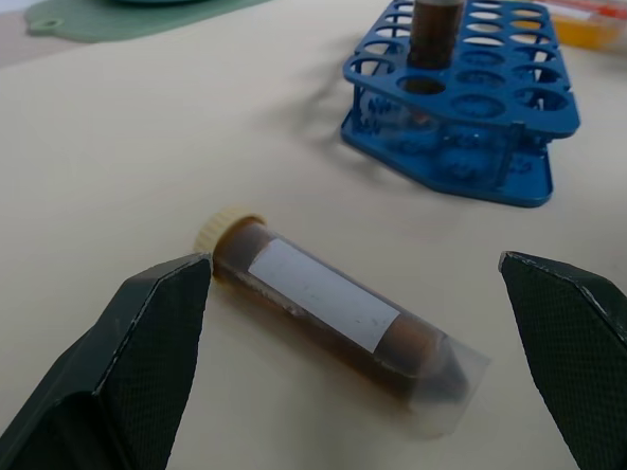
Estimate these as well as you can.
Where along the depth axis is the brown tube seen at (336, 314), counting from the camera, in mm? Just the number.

146

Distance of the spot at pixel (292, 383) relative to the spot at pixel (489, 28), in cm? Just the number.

31.6

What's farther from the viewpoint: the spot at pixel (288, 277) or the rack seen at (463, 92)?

rack seen at (463, 92)

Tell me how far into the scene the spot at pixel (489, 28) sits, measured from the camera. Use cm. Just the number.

32.6

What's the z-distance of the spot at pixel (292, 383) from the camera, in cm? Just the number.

15.4

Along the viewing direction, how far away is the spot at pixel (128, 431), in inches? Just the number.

2.4

